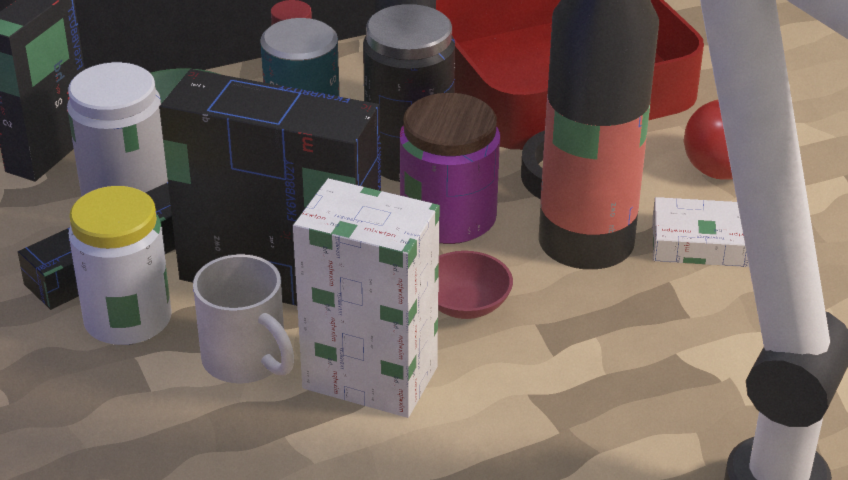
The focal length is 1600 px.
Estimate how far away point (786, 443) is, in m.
1.147
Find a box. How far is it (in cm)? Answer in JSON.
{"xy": [367, 295], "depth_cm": 121.8}
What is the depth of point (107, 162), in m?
1.434
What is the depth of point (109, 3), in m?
1.905
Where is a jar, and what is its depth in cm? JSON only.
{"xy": [119, 265], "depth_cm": 128.9}
